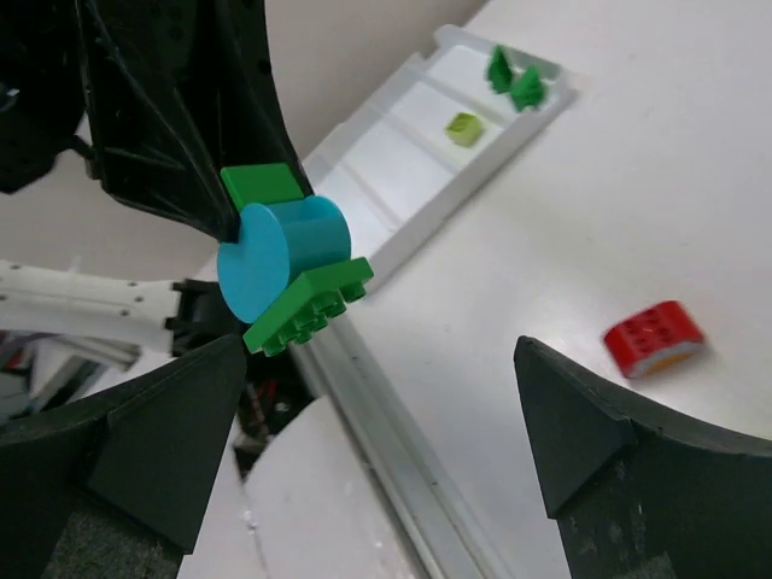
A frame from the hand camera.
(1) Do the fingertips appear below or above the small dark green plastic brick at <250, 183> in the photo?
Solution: below
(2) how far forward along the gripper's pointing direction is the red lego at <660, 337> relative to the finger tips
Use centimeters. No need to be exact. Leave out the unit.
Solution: 11
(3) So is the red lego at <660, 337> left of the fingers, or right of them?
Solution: right
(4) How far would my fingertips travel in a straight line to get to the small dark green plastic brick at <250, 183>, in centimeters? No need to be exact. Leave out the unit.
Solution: 9
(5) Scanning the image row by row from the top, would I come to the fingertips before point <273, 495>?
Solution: yes
